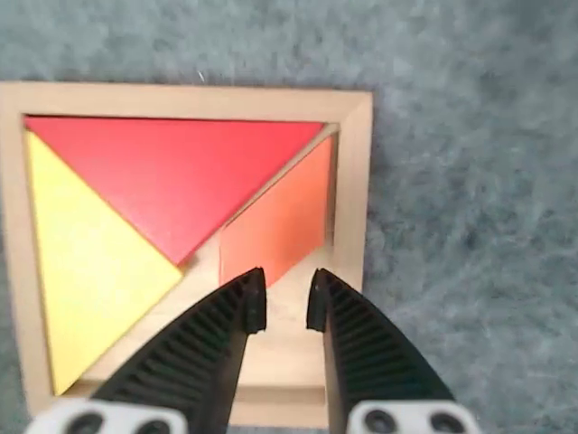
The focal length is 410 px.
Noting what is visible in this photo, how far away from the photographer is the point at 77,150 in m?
0.135

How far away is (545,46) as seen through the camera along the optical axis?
13.4cm

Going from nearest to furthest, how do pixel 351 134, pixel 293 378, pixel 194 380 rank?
pixel 194 380
pixel 351 134
pixel 293 378

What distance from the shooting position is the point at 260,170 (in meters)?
0.136

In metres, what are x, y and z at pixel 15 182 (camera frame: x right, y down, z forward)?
(-0.093, -0.012, 0.135)

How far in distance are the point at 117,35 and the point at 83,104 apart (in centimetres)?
2.6

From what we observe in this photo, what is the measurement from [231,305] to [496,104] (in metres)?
0.108

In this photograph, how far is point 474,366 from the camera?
15.5 cm

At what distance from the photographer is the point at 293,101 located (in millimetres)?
130

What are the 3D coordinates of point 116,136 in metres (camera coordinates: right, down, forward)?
(-0.060, -0.027, 0.134)

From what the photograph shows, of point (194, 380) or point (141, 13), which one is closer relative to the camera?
point (194, 380)

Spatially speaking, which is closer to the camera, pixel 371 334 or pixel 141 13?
pixel 371 334

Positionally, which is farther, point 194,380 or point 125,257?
point 125,257

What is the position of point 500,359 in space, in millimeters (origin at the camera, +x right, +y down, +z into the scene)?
(76, 53, 154)

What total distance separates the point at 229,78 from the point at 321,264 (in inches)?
2.82

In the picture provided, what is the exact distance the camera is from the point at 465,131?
13.9cm

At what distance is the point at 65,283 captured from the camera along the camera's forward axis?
0.144m

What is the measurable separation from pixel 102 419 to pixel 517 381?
14.8 cm

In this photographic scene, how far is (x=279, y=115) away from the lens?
0.431 ft

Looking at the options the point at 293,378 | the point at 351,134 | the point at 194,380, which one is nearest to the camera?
the point at 194,380

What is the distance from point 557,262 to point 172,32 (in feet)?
0.509

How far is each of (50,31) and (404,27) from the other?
0.383 feet

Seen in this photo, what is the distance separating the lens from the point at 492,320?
15.1 cm
